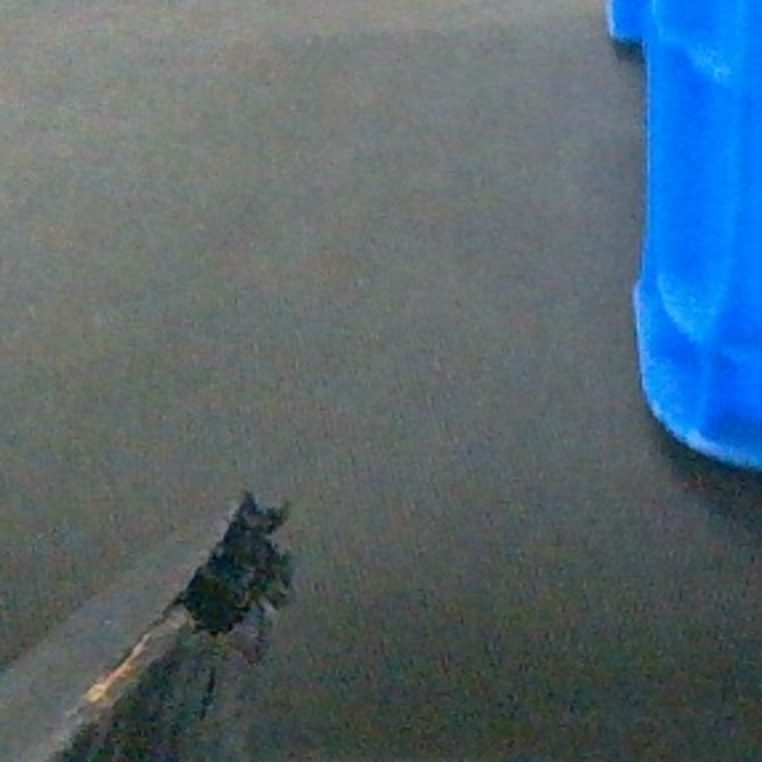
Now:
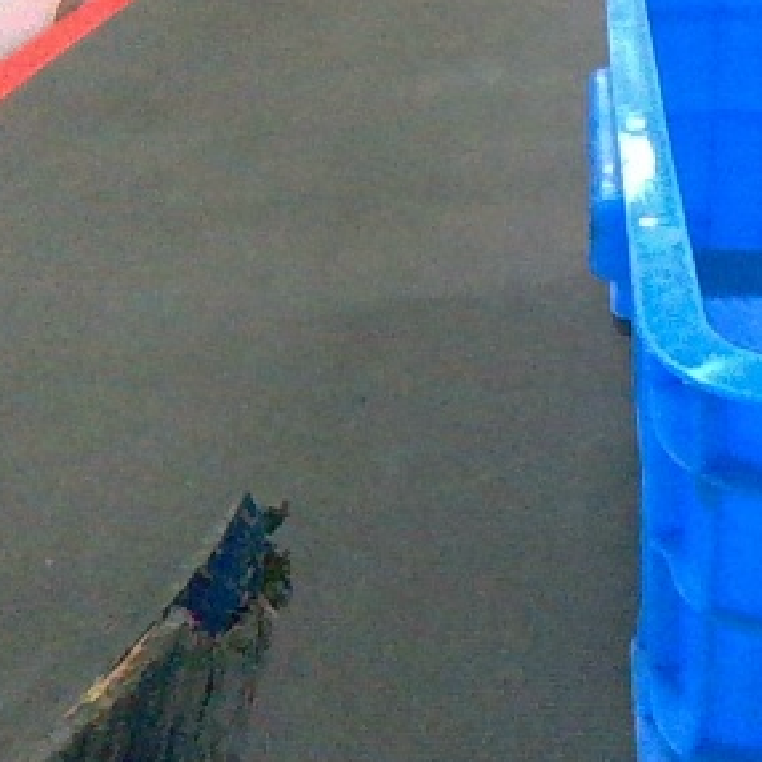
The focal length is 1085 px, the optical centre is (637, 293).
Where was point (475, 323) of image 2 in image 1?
[453, 56]
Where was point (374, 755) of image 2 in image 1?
[310, 399]
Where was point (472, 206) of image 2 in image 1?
out of view
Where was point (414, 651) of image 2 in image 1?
[366, 310]
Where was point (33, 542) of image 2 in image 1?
out of view
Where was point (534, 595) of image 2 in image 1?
[515, 265]
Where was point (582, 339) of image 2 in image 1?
[575, 69]
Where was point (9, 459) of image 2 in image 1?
out of view
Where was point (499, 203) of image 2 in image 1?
out of view
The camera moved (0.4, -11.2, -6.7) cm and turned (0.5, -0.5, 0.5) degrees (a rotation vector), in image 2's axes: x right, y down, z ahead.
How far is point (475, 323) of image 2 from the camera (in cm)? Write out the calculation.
Same point in image 1: (453, 56)
Lens distortion: small
With the camera's turn undone = (453, 56) rotated by (-0.5, 0.5, -0.5) degrees = (461, 68)
Disparity in y = 68 − 323 = -255 px
Pixels from centre = 68 − 293 = -225 px
Depth = (focal length × move down − pixels from centre × move ahead) ÷ disparity = (1085 × (-11.2) − (-225) × (-6.7)) ÷ (-255) = (-12152 − 1507.5) ÷ (-255) = -13659.5 ÷ (-255) = 53.6 cm
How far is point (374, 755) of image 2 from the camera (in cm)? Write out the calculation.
Same point in image 1: (310, 399)
Lens distortion: small
With the camera's turn undone = (310, 399) rotated by (-0.5, 0.5, -0.5) degrees = (321, 411)
Disparity in y = 411 − 755 = -344 px
Pixels from centre = 411 − 293 = 118 px
Depth = (focal length × move down − pixels from centre × move ahead) ÷ disparity = (1085 × (-11.2) − 118 × (-6.7)) ÷ (-344) = (-12152 − (-790.6)) ÷ (-344) = -11361.4 ÷ (-344) = 33.0 cm
